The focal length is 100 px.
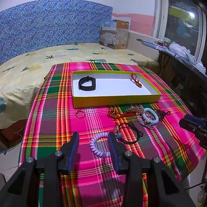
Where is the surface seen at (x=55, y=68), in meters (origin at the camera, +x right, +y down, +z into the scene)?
(-0.218, -0.166, 0.394)

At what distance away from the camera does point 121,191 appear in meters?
0.106

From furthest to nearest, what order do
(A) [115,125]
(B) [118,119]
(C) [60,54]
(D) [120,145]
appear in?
1. (C) [60,54]
2. (B) [118,119]
3. (A) [115,125]
4. (D) [120,145]

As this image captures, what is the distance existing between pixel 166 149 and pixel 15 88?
2.186 feet

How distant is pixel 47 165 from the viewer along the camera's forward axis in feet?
0.176

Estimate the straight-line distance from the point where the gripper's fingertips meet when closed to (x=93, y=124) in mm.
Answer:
76

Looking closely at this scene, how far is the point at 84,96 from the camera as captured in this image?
0.265 meters

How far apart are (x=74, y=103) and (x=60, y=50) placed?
1119 millimetres

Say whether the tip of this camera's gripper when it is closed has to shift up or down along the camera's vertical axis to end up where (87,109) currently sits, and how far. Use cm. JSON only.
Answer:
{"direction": "up", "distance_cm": 2.7}

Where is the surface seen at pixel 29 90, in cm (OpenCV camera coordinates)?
(-37.9, -7.2, 39.8)

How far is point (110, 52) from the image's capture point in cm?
112.7

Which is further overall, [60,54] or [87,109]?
[60,54]

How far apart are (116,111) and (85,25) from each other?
63.25 inches

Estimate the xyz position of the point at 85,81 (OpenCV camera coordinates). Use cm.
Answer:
(-6.0, -7.4, 32.3)

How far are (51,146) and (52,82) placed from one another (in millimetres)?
232

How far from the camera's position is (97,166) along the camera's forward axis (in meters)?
0.136

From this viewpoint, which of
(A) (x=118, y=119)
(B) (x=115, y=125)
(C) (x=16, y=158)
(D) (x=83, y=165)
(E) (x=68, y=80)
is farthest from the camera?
(C) (x=16, y=158)

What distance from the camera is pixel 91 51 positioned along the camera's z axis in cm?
104.4

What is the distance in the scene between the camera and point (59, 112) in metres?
0.211

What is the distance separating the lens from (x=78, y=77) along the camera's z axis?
1.081 ft

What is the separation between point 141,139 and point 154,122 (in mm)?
65

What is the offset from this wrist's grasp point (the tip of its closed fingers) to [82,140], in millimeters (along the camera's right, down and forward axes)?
(-25, 25, 44)

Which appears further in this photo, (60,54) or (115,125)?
(60,54)

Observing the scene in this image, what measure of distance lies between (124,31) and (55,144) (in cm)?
168.2

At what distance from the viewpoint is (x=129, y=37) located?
1344 mm

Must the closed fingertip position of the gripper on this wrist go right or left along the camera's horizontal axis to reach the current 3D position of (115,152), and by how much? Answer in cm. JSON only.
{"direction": "right", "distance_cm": 2.5}

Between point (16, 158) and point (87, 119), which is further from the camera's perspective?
point (16, 158)
